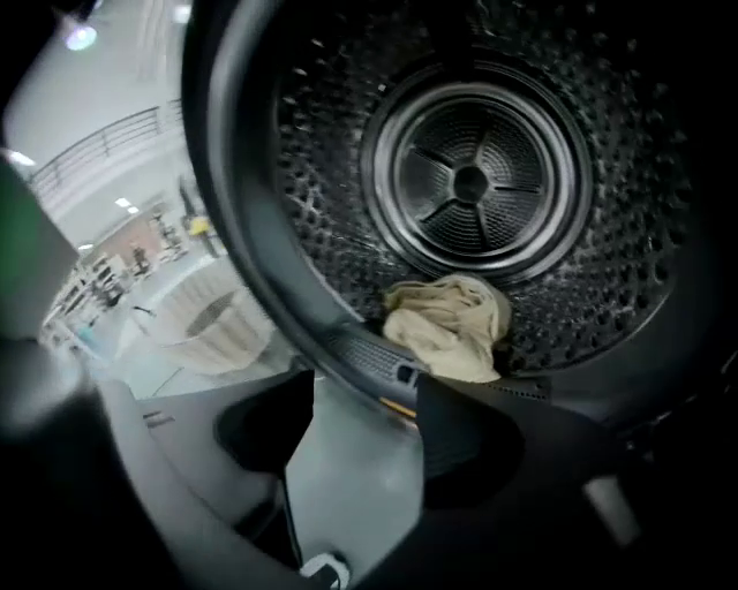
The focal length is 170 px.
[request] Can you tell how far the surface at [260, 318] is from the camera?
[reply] 12.8 in
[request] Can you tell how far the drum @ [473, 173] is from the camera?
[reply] 13.0 in
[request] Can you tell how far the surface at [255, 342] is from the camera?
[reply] 12.5 in
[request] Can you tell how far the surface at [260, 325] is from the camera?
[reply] 12.9 in
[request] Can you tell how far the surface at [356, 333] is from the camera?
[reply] 10.0 in
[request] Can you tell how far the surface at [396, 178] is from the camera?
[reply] 16.5 in
